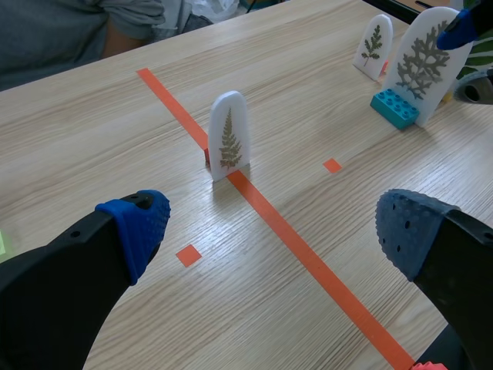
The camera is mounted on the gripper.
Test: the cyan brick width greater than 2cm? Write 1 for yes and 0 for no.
1
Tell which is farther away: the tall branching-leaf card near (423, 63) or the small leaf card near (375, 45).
small leaf card
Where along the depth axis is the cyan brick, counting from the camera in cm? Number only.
44.4
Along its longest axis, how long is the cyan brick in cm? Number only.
7.0
